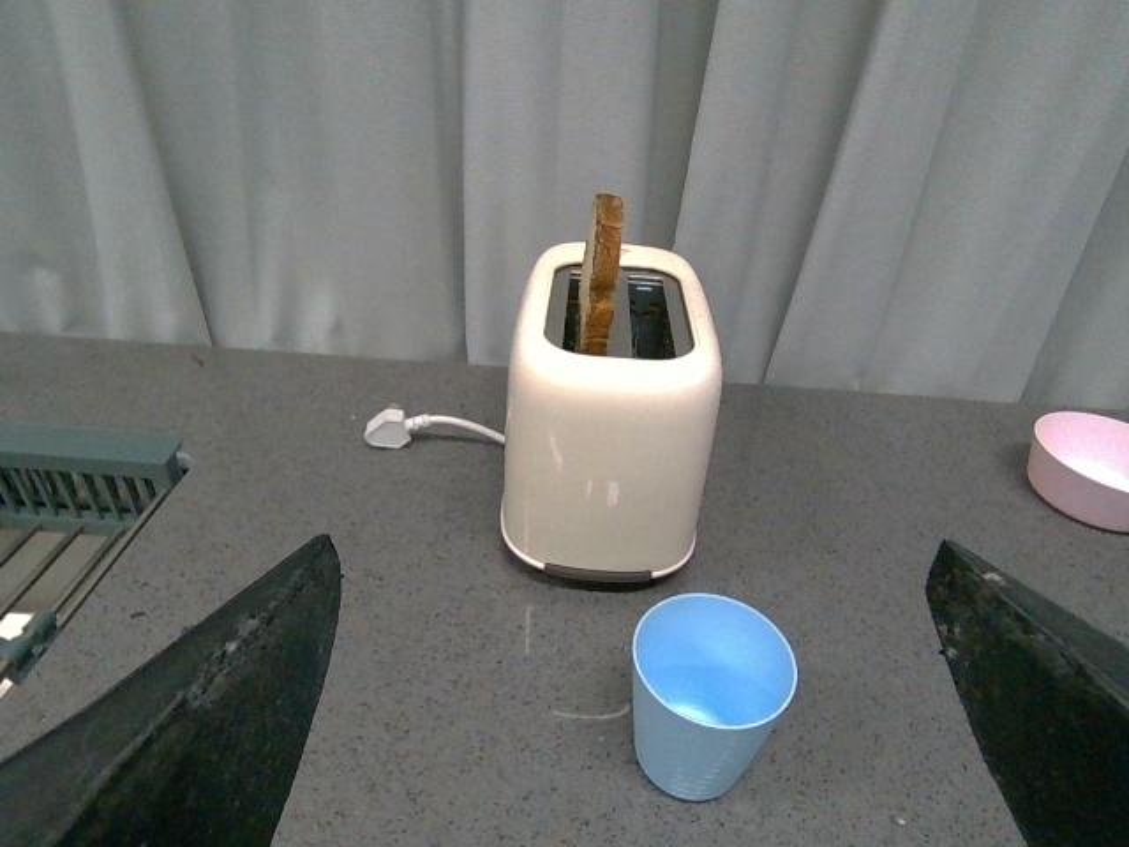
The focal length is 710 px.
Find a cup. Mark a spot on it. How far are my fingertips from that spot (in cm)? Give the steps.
Where the fingertips would meet: pixel (635, 562), depth ≈ 10.2 cm
Cup: pixel (715, 662), depth ≈ 38.2 cm
Ahead = object depth − fingertip depth = 38.2 − 10.2 = 28.0 cm
Right of the fingertips ≈ 7.2 cm
Down from the fingertips ≈ 10.6 cm
Straight-line distance = √(ahead² + right² + down²) = √(28.0² + 7.2² + 10.6²) = 30.8 cm
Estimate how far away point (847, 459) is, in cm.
62.8
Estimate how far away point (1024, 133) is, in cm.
58.4
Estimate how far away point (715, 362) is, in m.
0.419
